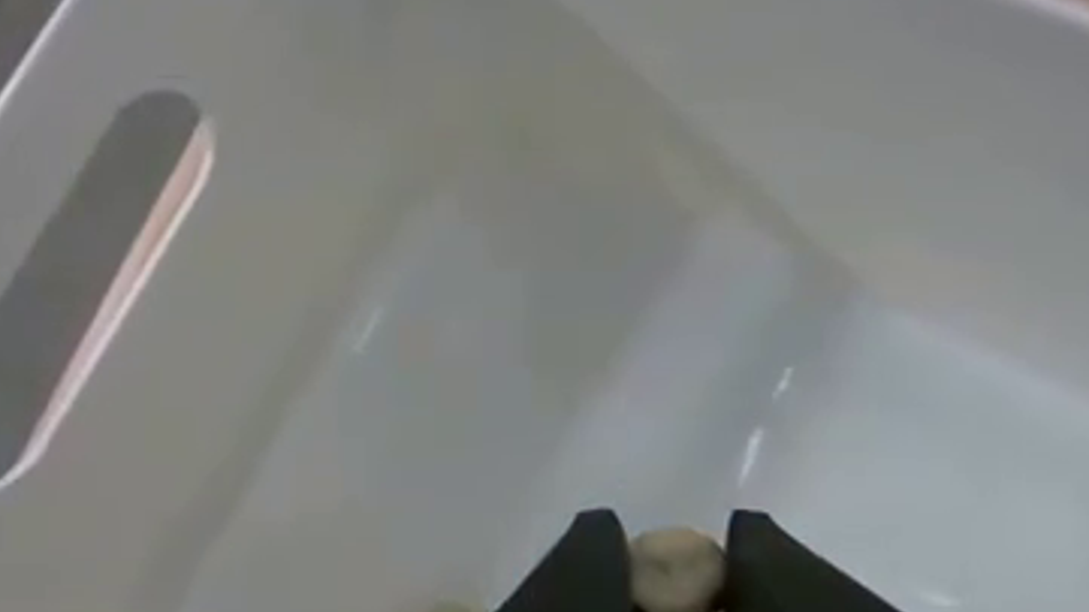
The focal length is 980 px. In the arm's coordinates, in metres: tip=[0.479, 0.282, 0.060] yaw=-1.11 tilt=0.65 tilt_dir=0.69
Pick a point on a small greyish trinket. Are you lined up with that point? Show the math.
Small greyish trinket: pixel (668, 586)
Where the gripper would land, going straight down: (704, 591)
Offset right in the image ≈ 0.000 m
Offset up in the image ≈ -0.004 m
Image right, in the arm's axes = (cos(yaw), sin(yaw)) = (cos(-1.11), sin(-1.11)) = (0.445, -0.896)
Image up, in the arm's axes = (-sin(yaw), cos(yaw)) = (0.896, 0.445)
Move = offset right · image right + offset up · image up = 0.000 · (0.445, -0.896) + (-0.004) · (0.896, 0.445) = (-0.004, -0.002) m
Goal = tip + move = (0.479, 0.282) + (-0.004, -0.002) = (0.475, 0.280) m
Length of the move = √((-0.004)² + (-0.002)²) = 0.004 m
Lined up (within 0.02 m)? 0.004 < 0.02, so yes
